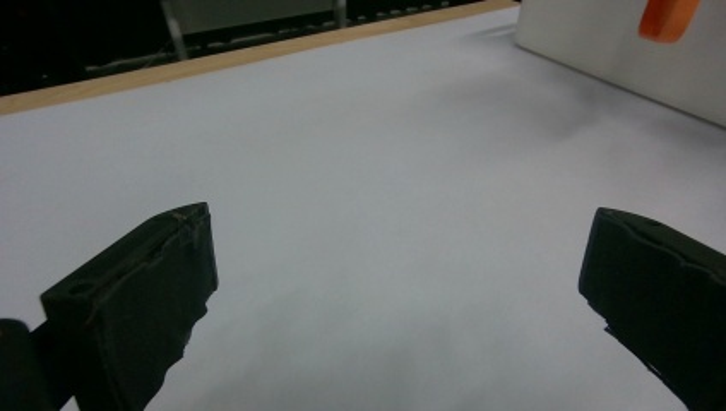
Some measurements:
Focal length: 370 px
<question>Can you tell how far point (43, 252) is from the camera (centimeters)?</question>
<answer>I'd say 20.8 centimeters.</answer>
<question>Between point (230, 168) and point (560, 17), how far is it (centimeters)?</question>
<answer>Close to 36.6 centimeters.</answer>
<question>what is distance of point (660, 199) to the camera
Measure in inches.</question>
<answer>Roughly 9.8 inches.</answer>
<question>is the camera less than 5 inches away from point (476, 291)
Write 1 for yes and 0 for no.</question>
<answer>0</answer>
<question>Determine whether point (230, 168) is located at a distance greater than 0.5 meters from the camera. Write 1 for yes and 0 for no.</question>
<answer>0</answer>
